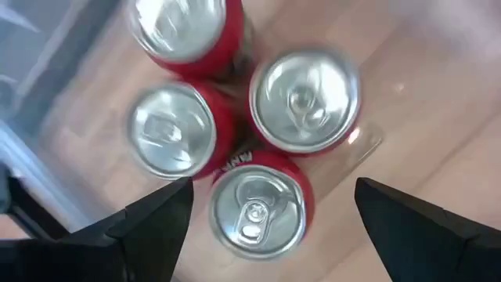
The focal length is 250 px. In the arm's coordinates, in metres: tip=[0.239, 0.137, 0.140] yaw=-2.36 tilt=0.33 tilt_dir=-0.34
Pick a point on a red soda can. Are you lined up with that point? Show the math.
Red soda can: at (303, 102)
Going straight down, the gripper lands at: (279, 177)
Offset right in the picture ≈ 0.012 m
Offset up in the picture ≈ 0.039 m
Picture right, in the arm's axes = (cos(yaw), sin(yaw)) = (cos(-2.36), sin(-2.36)) = (-0.710, -0.704)
Picture up, in the arm's axes = (-sin(yaw), cos(yaw)) = (0.704, -0.710)
Move = offset right × picture right + offset up × picture up = 0.012 × (-0.710, -0.704) + 0.039 × (0.704, -0.710) = (0.019, -0.036) m
Goal = tip + move = (0.239, 0.137) + (0.019, -0.036) = (0.258, 0.101) m
Distance to move = √(0.019² + (-0.036)²) = 0.041 m
Lined up (within 0.02 m)? 0.041 ≥ 0.02, so no
